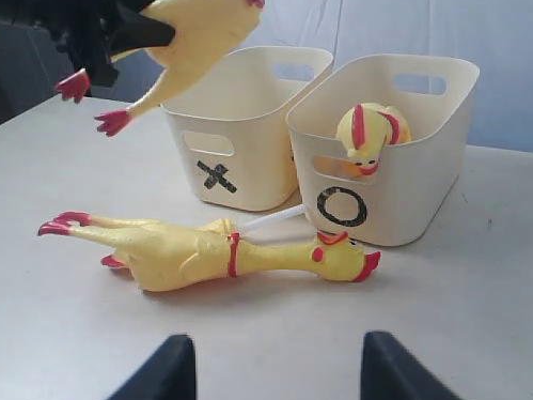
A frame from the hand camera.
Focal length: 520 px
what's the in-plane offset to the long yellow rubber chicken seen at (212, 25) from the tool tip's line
5.0 cm left, then 7.8 cm up
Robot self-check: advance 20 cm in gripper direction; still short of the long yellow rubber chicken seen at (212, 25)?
Yes
